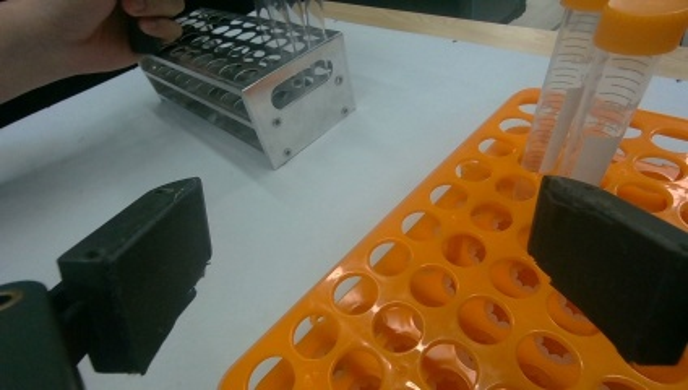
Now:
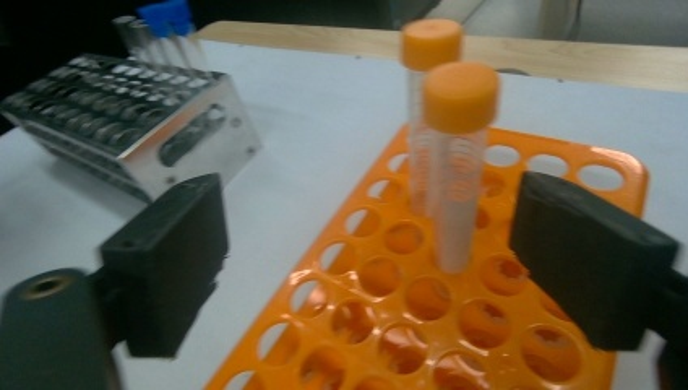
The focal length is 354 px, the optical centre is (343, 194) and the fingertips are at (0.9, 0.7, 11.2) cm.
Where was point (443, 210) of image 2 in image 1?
[583, 145]
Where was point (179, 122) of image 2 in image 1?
[293, 69]
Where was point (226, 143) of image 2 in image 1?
[326, 99]
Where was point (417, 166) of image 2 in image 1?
[544, 111]
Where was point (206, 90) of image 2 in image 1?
[320, 44]
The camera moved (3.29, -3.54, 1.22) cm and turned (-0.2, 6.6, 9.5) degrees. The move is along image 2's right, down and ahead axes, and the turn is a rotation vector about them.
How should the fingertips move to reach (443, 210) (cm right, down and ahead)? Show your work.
Match in image 1: (583, 145)
Lens distortion: small
Corrected for the turn = (583, 145) rotated by (0.2, -6.6, -9.5) degrees = (517, 114)
Parallax in y = 114 - 210 = -96 px
Pixels from centre = 114 - 194 = -80 px
Depth = (focal length * move down - pixels from centre * move ahead) / parallax = (354 * (-3.54) - (-80) * 1.22) / (-96) = (-1253.16 - (-97.6)) / (-96) = -1155.56 / (-96) = 12.0 cm
Right of the camera = (x - centre x) * depth / focal length = (443 - 343) * 12.0 / 354 = 3.4 cm
Down from the camera = (y - centre y) * depth / focal length = (210 - 194) * 12.0 / 354 = 0.5 cm
From the fingertips = (right, down, depth) - fingertips = (3.4, 0.5, 12.0) - (0.9, 0.7, 11.2) = (2.5, -0.2, 0.8) cm
Would the fingertips close on that exact spot? maybe
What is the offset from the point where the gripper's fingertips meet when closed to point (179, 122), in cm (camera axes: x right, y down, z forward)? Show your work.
Match in image 1: (293, 69)
Lens distortion: small
Corrected for the turn = (293, 69) rotated by (0.2, -6.6, -9.5) degrees = (230, 78)
Parallax in x = 230 - 179 = 51 px
Pixels from centre = 230 - 343 = -113 px
Depth = (focal length * move right - pixels from centre * move ahead) / parallax = (354 * 3.29 - (-113) * 1.22) / 51 = (1164.66 - (-137.86)) / 51 = 1302.52 / 51 = 25.5 cm
Right of the camera = (x - centre x) * depth / focal length = (179 - 343) * 25.5 / 354 = -11.8 cm
Down from the camera = (y - centre y) * depth / focal length = (122 - 194) * 25.5 / 354 = -5.2 cm
From the fingertips = (right, down, depth) - fingertips = (-11.8, -5.2, 25.5) - (0.9, 0.7, 11.2) = (-12.7, -5.9, 14.3) cm
Would the fingertips close on that exact spot? no
